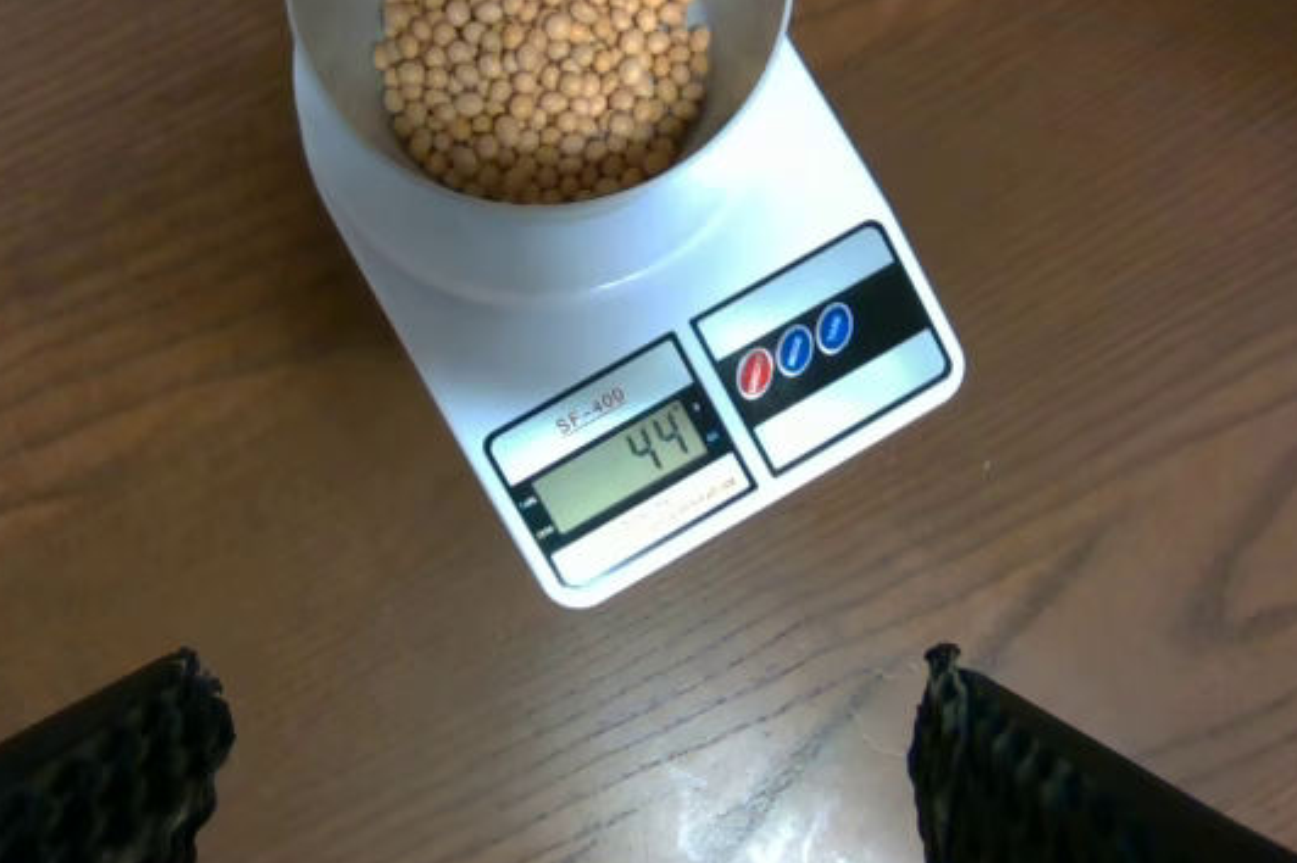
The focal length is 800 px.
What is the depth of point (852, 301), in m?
0.246
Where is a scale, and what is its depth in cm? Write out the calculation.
Position in the image: (676, 342)
Edges: (401, 336), (827, 110)
Apparent size = √((827 − 401)² + (336 − 110)²) = 482 px
Physical size ≈ 15.0 cm
Distance from the camera = focal length × physical size / apparent size = 800 × 15.0 / 482 = 24.9 cm
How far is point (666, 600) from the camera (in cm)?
25.9
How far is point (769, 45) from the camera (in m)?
0.184
